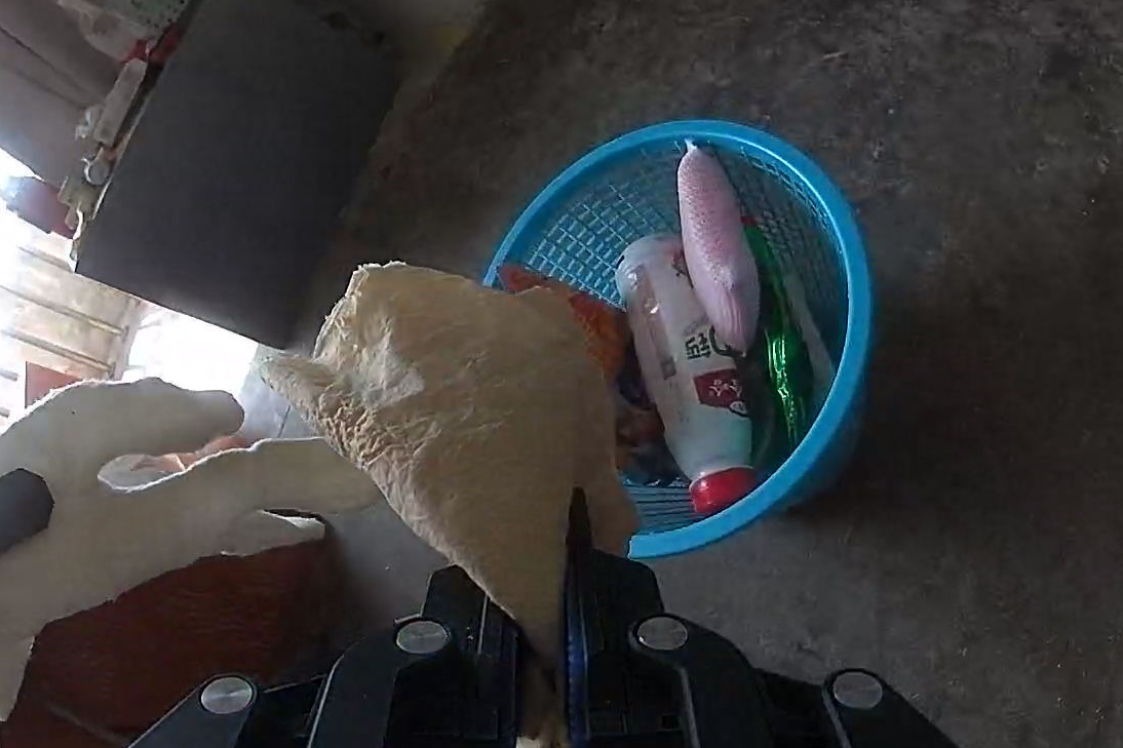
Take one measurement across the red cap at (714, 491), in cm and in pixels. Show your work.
Actual size ≈ 4.0 cm
Edges: (691, 503), (754, 472)
Size in pixels = √((754 - 691)² + (503 - 472)²) = 70 px
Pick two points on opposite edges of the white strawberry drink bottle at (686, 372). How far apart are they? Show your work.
Actual size ≈ 5.6 cm
Edges: (645, 388), (730, 356)
Size in pixels = √((730 - 645)² + (388 - 356)²) = 91 px
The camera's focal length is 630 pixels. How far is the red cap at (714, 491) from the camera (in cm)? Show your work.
Depth = focal length · actual size / size in pixels = 630 · 4.0 / 70 = 36.0 cm
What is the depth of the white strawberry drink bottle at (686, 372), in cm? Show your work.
Depth = focal length · actual size / size in pixels = 630 · 5.6 / 91 = 38.8 cm
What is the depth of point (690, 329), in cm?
38.1
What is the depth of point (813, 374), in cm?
34.9
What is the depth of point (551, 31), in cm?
83.1
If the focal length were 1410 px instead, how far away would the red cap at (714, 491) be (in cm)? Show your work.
Depth = focal length · actual size / size in pixels = 1410 · 4.0 / 70 = 80.6 cm
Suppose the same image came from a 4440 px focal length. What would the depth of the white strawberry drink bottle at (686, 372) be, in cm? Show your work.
Depth = focal length · actual size / size in pixels = 4440 · 5.6 / 91 = 273.2 cm
